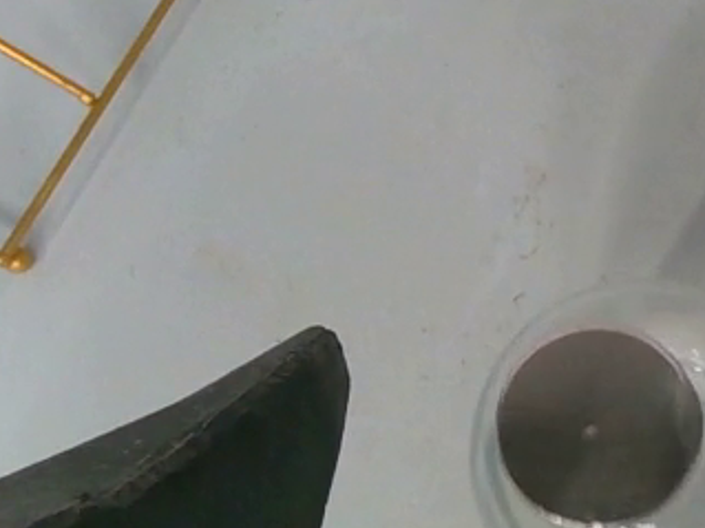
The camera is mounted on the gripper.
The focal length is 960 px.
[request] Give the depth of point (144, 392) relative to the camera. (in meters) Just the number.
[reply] 0.444
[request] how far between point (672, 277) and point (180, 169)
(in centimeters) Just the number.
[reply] 23.1
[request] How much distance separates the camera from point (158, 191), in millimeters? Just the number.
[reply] 467
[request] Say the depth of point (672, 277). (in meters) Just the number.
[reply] 0.369
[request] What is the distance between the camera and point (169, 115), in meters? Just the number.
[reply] 0.475
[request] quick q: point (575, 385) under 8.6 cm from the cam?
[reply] No
